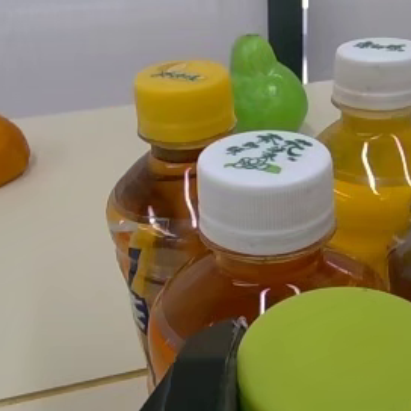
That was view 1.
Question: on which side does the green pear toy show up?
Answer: right

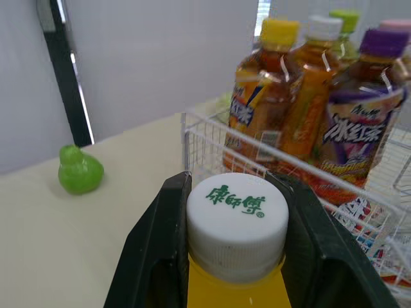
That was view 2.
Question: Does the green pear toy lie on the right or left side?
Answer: left

